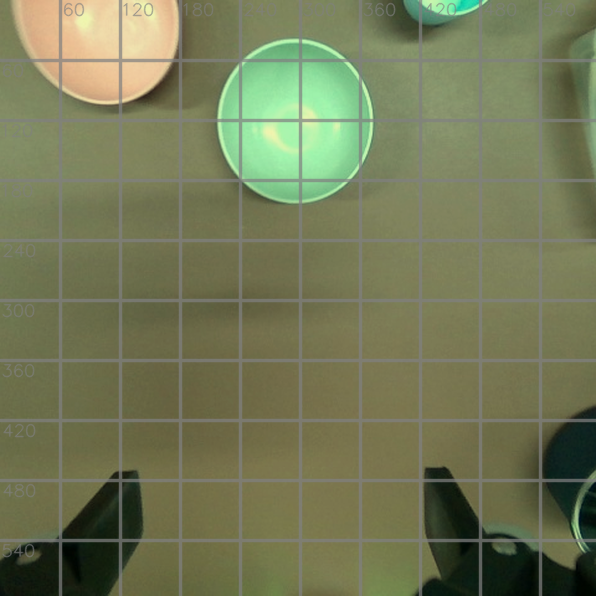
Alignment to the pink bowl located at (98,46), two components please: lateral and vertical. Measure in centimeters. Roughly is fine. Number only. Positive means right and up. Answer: -19, 26
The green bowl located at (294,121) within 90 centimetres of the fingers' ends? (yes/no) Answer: Yes
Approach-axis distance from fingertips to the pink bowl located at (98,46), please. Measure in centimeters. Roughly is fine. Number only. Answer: 31
